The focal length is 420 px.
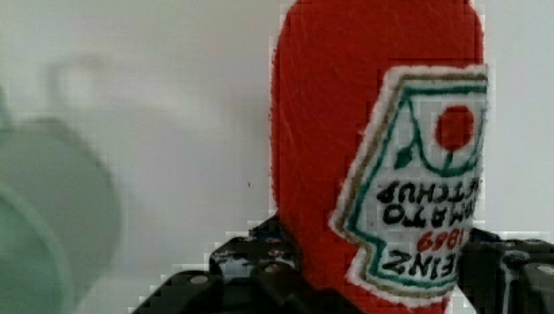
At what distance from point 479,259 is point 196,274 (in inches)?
3.37

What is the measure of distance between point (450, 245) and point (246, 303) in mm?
64

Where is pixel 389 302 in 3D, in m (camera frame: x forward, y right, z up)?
(0.127, 0.034, -0.044)

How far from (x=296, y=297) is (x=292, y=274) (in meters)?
0.018

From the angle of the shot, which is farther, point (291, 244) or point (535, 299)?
point (291, 244)

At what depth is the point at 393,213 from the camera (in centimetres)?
11.7

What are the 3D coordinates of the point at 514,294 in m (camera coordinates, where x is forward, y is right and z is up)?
(0.113, 0.064, -0.037)

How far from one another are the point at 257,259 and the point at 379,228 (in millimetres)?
35

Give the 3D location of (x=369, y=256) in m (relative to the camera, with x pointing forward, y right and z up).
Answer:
(0.121, 0.027, -0.029)

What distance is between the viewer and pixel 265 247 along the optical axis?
0.124 metres

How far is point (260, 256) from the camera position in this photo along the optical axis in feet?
0.387

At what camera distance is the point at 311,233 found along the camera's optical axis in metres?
0.124

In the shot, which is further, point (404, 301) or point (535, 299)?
point (404, 301)

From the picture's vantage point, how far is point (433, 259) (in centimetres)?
12.5

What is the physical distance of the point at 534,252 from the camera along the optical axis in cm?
12.2

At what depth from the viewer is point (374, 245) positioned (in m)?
0.120

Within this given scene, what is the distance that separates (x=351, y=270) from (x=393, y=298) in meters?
0.017

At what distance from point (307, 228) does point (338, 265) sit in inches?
0.55

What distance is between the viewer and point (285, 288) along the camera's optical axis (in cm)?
9.8

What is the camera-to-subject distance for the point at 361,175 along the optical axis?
0.372 feet
